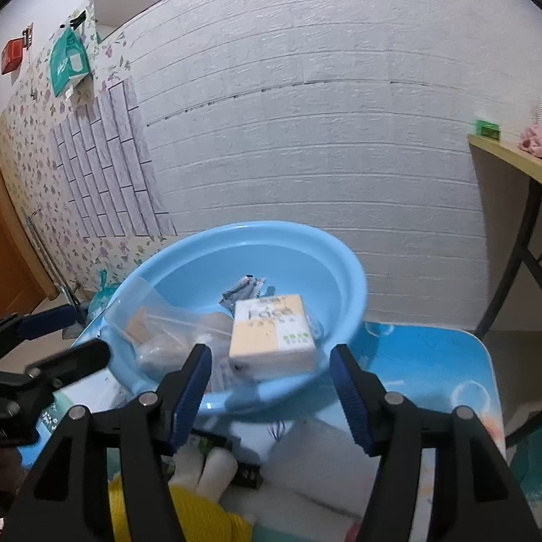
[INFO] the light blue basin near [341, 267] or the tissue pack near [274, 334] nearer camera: The tissue pack.
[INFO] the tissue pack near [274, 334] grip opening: 4.7cm.
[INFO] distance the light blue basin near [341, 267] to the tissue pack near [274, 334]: 12.4cm.
